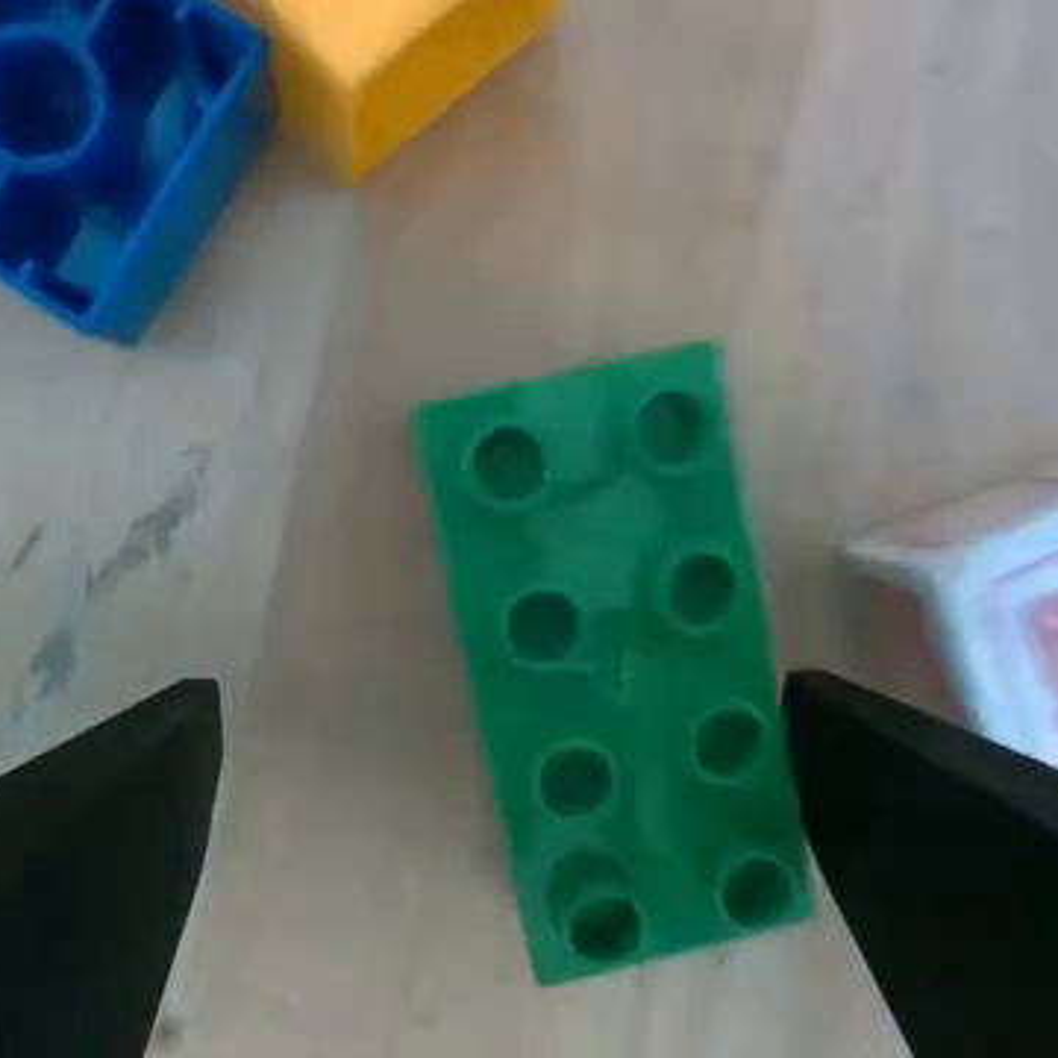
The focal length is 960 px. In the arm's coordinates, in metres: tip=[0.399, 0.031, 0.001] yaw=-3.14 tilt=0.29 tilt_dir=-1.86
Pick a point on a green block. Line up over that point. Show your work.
Green block: pixel (580, 459)
Where the gripper would land: (495, 704)
Gap right in the image ≈ 0.005 m
Gap up in the image ≈ 0.028 m
Image right, in the arm's axes = (cos(yaw), sin(yaw)) = (cos(-3.14), sin(-3.14)) = (-1.000, -0.002)
Image up, in the arm's axes = (-sin(yaw), cos(yaw)) = (0.002, -1.000)
Move = gap right · image right + gap up · image up = 0.005 · (-1.000, -0.002) + 0.028 · (0.002, -1.000) = (-0.005, -0.028) m
New position = tip + move = (0.399, 0.031) + (-0.005, -0.028) = (0.394, 0.003) m
Length of the move = √((-0.005)² + (-0.028)²) = 0.028 m
Lined up before moving (within 0.02 m)? 0.028 ≥ 0.02, so no
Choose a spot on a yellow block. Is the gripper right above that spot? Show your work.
Yellow block: pixel (383, 60)
Where the gripper would land: (495, 704)
Gap right in the image ≈ -0.014 m
Gap up in the image ≈ 0.061 m
Image right, in the arm's axes = (cos(yaw), sin(yaw)) = (cos(-3.14), sin(-3.14)) = (-1.000, -0.002)
Image up, in the arm's axes = (-sin(yaw), cos(yaw)) = (0.002, -1.000)
Move = gap right · image right + gap up · image up = -0.014 · (-1.000, -0.002) + 0.061 · (0.002, -1.000) = (0.014, -0.061) m
New position = tip + move = (0.399, 0.031) + (0.014, -0.061) = (0.413, -0.030) m
Length of the move = √(0.014² + (-0.061)²) = 0.063 m
Lined up (within 0.02 m)? 0.063 ≥ 0.02, so no
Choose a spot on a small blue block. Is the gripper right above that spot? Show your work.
Small blue block: pixel (51, 121)
Where the gripper would land: (495, 704)
Gap right in the image ≈ -0.045 m
Gap up in the image ≈ 0.061 m
Image right, in the arm's axes = (cos(yaw), sin(yaw)) = (cos(-3.14), sin(-3.14)) = (-1.000, -0.002)
Image up, in the arm's axes = (-sin(yaw), cos(yaw)) = (0.002, -1.000)
Move = gap right · image right + gap up · image up = -0.045 · (-1.000, -0.002) + 0.061 · (0.002, -1.000) = (0.045, -0.061) m
New position = tip + move = (0.399, 0.031) + (0.045, -0.061) = (0.444, -0.030) m
Length of the move = √(0.045² + (-0.061)²) = 0.076 m
Lined up (within 0.02 m)? 0.076 ≥ 0.02, so no
